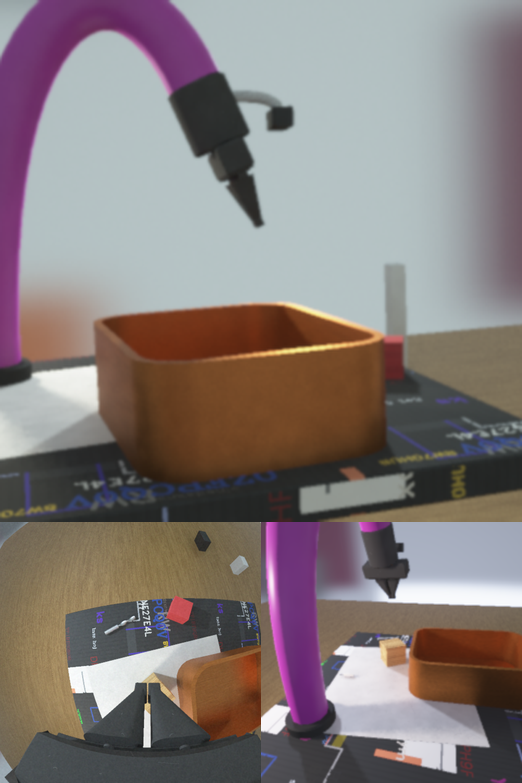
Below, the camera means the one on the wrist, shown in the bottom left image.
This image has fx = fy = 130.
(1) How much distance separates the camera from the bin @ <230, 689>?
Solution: 25.2 cm
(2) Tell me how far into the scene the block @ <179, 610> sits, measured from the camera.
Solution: 23.2 cm
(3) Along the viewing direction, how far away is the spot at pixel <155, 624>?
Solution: 27.6 cm
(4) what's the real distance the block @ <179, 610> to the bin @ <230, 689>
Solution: 24.9 cm
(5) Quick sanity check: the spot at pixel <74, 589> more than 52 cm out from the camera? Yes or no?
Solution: Yes
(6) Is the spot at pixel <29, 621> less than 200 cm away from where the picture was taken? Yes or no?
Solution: Yes
